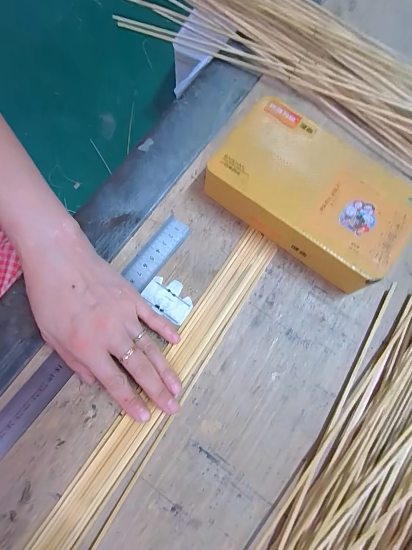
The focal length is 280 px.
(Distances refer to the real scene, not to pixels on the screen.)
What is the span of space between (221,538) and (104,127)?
1.26 meters

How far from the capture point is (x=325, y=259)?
0.26 m

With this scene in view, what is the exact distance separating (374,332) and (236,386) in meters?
0.14

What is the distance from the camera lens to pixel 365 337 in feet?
0.88

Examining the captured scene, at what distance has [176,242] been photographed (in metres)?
0.28

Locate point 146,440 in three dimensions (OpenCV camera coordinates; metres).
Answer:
(-0.052, 0.143, 0.222)

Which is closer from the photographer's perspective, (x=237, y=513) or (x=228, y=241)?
(x=237, y=513)

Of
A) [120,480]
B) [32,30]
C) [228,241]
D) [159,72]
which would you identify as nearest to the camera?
[120,480]

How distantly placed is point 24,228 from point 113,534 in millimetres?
257

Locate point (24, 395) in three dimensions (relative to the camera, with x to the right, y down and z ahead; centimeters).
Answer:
(-16.0, 10.7, 22.6)

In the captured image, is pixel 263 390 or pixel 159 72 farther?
pixel 159 72

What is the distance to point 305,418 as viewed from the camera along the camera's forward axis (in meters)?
0.24

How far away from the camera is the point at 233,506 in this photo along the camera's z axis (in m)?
0.21

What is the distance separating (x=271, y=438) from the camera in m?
0.23

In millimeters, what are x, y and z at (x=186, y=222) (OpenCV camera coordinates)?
(-21, -50, 292)

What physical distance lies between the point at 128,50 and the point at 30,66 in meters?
0.64

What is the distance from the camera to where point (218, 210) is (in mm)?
299

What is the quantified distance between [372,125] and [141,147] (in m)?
0.25

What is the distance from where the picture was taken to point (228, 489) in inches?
8.49

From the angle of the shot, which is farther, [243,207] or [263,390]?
[243,207]

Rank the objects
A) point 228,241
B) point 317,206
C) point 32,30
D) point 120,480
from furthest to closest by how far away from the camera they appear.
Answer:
1. point 32,30
2. point 228,241
3. point 317,206
4. point 120,480

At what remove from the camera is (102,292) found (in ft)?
0.75
